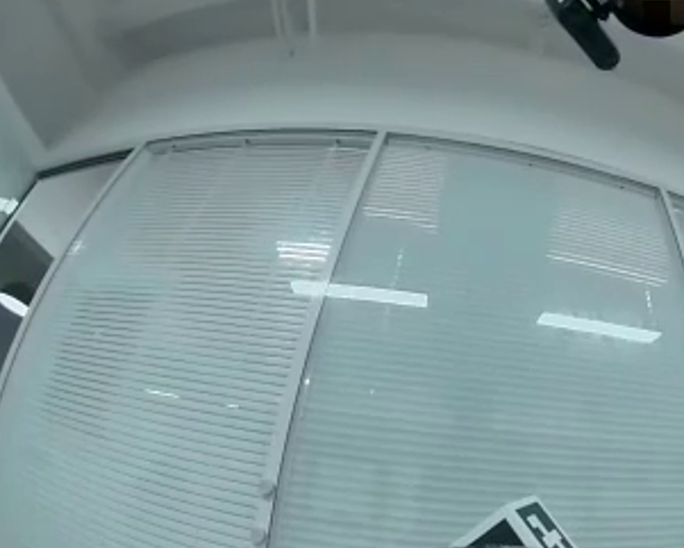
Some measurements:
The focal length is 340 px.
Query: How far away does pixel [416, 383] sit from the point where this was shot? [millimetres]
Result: 718 mm
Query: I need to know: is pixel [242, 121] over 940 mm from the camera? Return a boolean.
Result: true
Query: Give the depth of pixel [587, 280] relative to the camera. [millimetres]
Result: 790 mm
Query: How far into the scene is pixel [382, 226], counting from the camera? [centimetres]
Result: 102.4 cm
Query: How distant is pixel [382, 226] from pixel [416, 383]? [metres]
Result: 0.486 m
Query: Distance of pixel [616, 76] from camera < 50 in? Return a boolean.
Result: false
